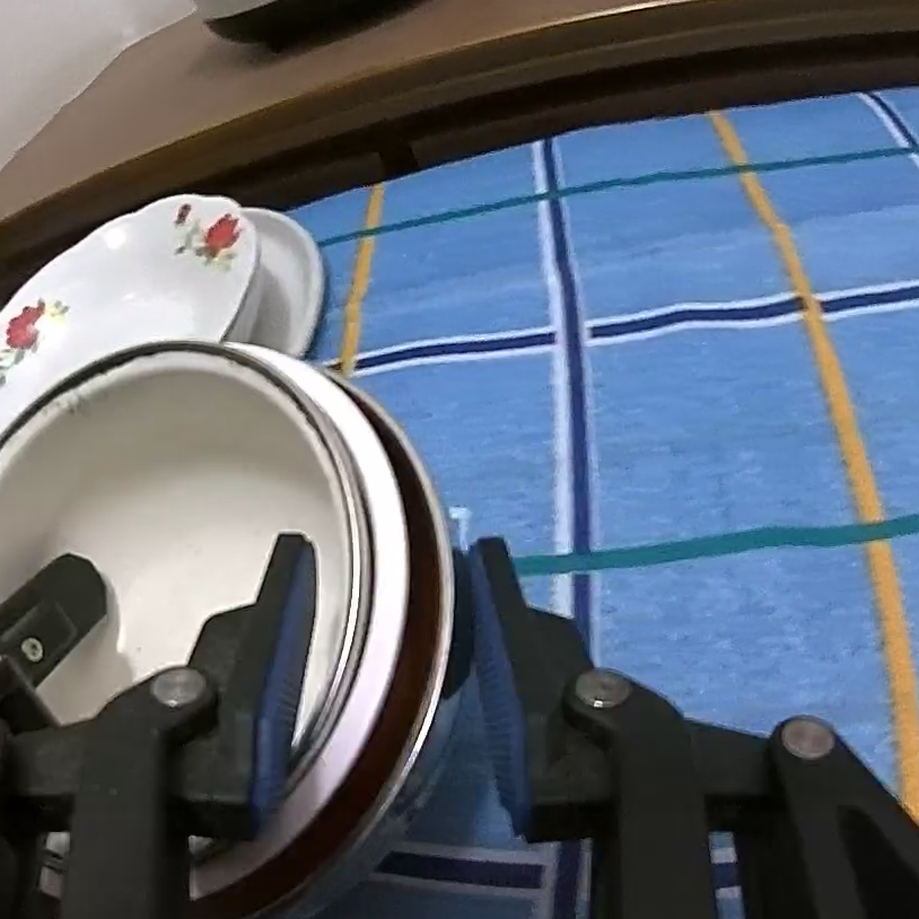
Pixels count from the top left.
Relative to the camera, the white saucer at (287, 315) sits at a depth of 27.7 cm.
